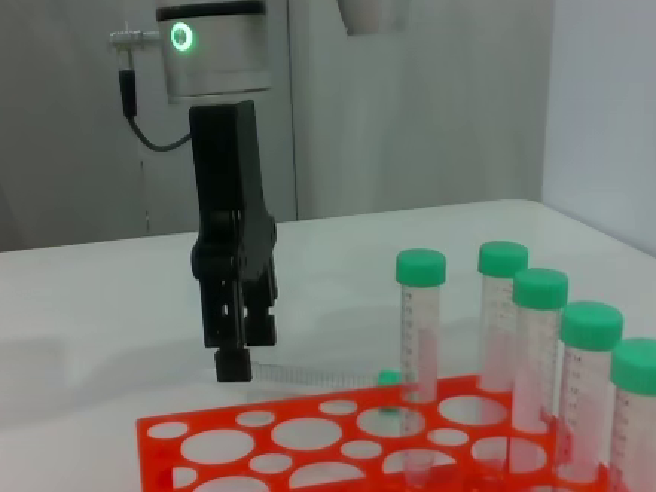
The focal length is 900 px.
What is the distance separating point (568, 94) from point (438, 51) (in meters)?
0.558

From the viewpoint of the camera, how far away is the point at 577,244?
806 millimetres

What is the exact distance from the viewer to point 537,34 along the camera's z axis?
1147 mm

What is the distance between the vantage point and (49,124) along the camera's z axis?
1.872 metres

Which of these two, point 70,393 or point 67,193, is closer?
point 70,393

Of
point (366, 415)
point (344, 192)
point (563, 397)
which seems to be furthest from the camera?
point (344, 192)

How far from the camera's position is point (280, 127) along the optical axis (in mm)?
2007

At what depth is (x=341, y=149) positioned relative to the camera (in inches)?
70.44

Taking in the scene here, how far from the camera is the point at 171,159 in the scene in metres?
1.970

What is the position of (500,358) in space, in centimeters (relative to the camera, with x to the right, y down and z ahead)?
(7.6, 5.0, 39.5)

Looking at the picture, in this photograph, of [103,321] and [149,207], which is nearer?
[103,321]

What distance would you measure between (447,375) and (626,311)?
17.6 cm

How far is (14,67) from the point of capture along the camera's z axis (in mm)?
1824

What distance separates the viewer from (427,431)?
1.241 feet

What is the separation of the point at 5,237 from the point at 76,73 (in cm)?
37.2

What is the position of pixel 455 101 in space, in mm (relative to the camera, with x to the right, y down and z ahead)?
(193, -218, 1359)

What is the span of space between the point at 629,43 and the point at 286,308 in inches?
14.72

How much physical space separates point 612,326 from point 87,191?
5.675ft

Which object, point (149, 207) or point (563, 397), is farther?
point (149, 207)

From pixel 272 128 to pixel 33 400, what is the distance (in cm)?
151.9

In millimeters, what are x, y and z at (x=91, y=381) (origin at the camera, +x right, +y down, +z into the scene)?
(-143, 82, 548)

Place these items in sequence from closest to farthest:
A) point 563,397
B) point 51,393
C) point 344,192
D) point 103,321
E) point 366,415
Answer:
point 563,397
point 366,415
point 51,393
point 103,321
point 344,192

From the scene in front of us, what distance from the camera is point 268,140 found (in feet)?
6.592
